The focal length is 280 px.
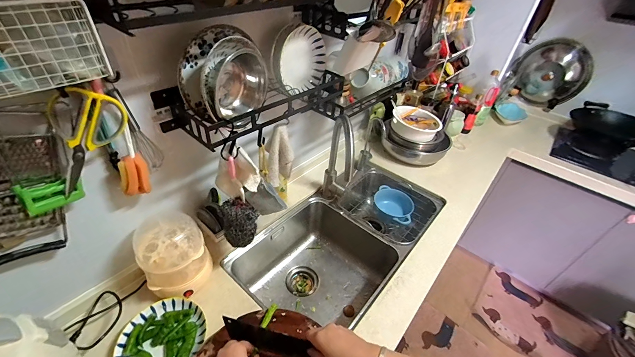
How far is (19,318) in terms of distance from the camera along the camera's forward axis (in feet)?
1.45

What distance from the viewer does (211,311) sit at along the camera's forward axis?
2.081 ft

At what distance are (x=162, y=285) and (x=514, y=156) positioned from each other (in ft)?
5.07

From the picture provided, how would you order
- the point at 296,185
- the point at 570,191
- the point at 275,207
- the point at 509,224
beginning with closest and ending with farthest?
1. the point at 275,207
2. the point at 296,185
3. the point at 570,191
4. the point at 509,224

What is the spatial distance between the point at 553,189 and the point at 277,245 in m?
1.32

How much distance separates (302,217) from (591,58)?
174.2cm

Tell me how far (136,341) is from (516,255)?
1867 mm

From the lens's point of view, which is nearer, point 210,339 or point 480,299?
point 210,339

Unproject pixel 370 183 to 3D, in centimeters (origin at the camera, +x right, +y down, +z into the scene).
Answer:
(22.5, 2.1, 117.8)

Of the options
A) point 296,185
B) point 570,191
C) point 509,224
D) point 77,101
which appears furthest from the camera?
point 509,224

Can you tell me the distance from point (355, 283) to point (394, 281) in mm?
230

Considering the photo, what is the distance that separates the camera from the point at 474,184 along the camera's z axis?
127.0cm

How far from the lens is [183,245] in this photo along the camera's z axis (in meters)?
0.61

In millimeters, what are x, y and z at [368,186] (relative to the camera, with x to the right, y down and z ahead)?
(221, 34, 1183)

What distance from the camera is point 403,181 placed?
1109mm

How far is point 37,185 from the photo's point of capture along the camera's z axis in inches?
17.83

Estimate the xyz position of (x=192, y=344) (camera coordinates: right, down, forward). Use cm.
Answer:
(-26.6, 35.5, 58.9)

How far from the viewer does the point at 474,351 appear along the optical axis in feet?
4.51

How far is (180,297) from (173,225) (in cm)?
17.6

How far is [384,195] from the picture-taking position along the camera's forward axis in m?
1.09

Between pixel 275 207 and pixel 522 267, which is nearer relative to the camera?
pixel 275 207

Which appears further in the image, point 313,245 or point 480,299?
point 480,299

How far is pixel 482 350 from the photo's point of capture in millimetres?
1376
